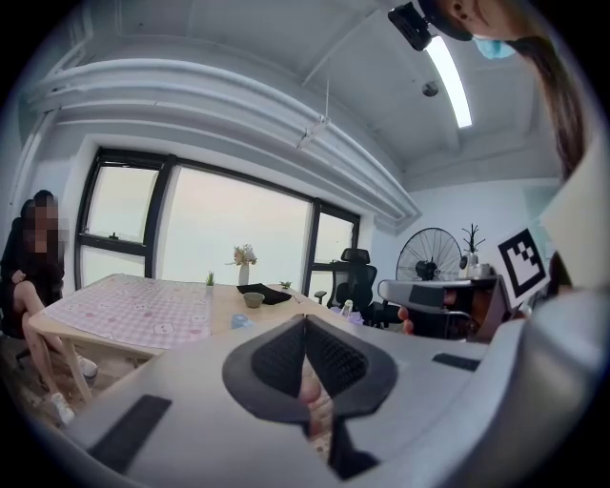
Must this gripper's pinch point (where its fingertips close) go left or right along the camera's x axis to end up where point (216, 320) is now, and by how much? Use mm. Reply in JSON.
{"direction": "left", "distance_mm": 388}

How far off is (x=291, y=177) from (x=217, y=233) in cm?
91.4

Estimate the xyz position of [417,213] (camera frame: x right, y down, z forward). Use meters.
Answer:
(2.083, -0.582, 2.241)

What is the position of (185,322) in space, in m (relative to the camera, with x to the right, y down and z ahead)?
(-0.477, 0.312, 0.431)

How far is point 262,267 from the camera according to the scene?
5.124ft

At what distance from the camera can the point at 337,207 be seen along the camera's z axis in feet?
6.667

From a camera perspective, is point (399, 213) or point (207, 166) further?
point (399, 213)

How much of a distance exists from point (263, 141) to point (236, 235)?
96.1 cm

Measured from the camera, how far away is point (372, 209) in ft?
6.851

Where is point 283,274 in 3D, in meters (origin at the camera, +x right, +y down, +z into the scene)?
(-0.265, 0.360, 1.705)

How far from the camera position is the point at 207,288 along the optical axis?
77.7 cm

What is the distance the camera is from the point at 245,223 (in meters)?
1.444

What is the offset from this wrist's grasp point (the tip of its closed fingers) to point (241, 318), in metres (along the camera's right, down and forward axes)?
(-0.269, 0.252, 0.412)

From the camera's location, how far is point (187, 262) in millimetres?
1151

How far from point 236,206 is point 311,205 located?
921 mm

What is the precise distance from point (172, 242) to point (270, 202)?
109.8cm

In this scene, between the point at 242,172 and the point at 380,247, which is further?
the point at 380,247

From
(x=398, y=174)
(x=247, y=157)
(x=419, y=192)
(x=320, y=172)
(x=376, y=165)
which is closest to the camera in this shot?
(x=247, y=157)

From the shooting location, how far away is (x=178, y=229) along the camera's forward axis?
3.598ft

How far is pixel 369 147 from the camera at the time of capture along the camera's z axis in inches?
76.60

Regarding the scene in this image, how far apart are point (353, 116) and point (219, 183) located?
218.3cm

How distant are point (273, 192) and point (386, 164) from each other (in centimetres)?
215.0

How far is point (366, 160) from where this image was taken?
1216 millimetres

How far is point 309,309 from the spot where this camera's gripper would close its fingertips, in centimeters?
78.8

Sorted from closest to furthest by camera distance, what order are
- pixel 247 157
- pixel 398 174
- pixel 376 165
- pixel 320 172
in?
pixel 247 157
pixel 376 165
pixel 320 172
pixel 398 174

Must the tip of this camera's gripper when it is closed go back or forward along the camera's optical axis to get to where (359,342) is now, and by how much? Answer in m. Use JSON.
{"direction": "back", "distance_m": 0.046}
